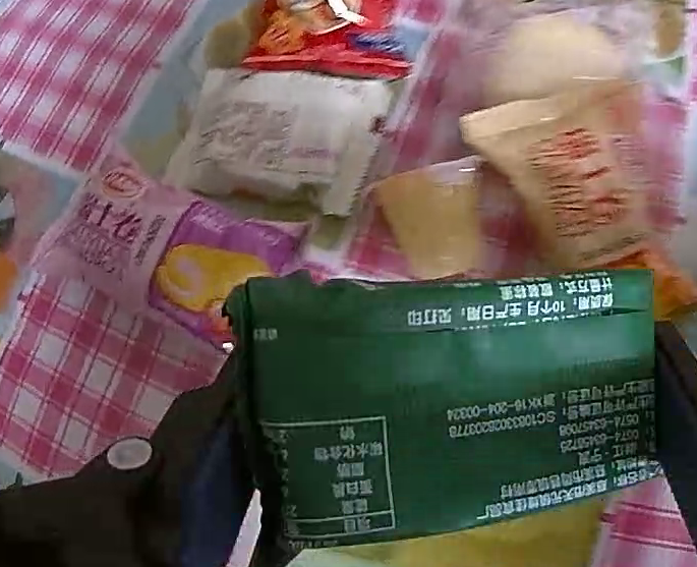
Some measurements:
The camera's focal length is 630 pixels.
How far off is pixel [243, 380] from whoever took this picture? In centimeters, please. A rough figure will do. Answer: 9 centimeters.
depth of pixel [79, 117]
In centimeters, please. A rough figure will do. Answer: 28 centimeters.
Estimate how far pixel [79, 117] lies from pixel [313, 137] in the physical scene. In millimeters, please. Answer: 126 millimeters.
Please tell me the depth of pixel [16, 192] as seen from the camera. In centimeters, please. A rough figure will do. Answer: 27 centimeters.
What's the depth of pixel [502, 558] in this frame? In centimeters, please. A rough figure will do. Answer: 20 centimeters.
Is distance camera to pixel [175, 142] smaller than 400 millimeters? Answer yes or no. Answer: Yes.
